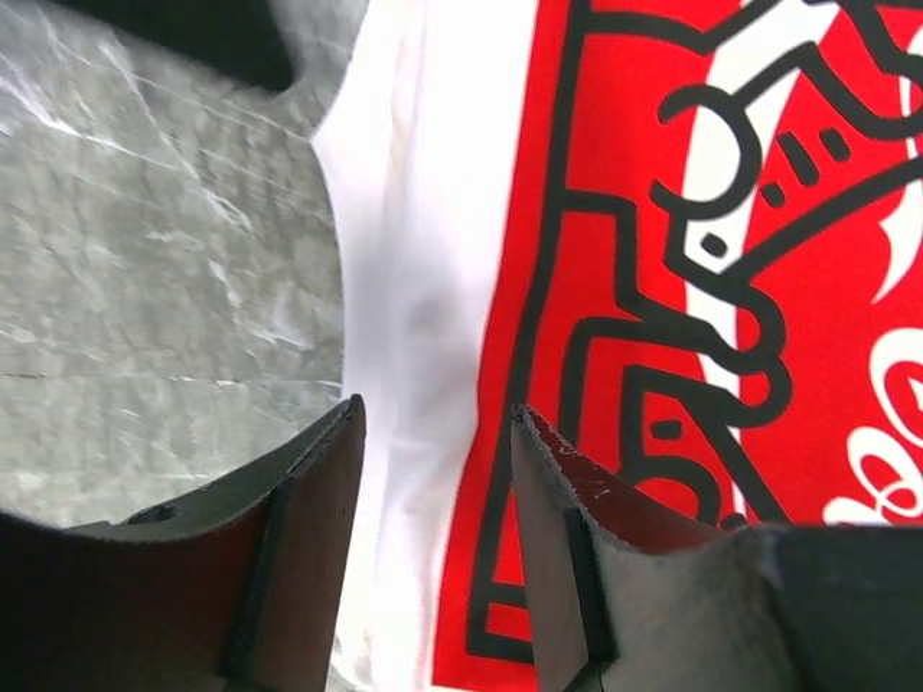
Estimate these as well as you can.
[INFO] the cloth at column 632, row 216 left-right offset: 2.3 in right
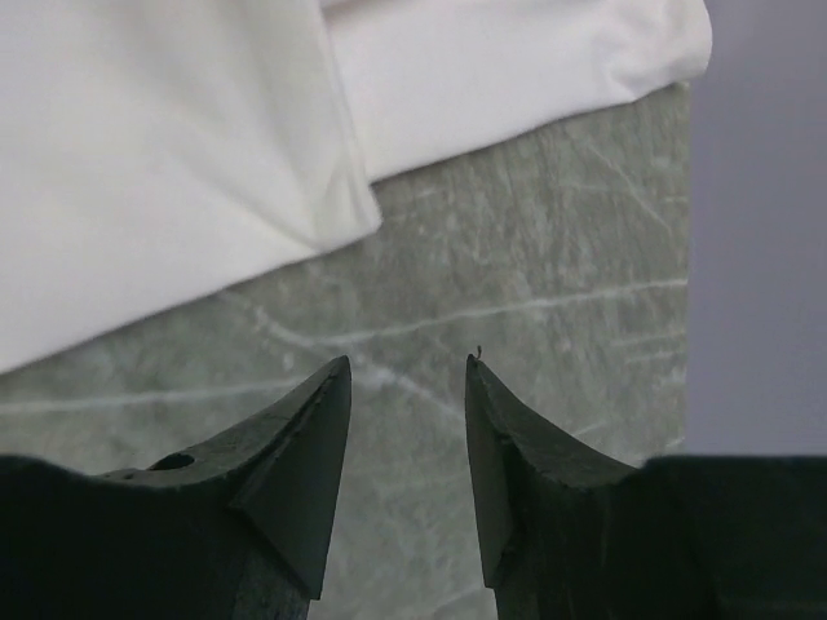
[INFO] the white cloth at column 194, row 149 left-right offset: 3.6 in left
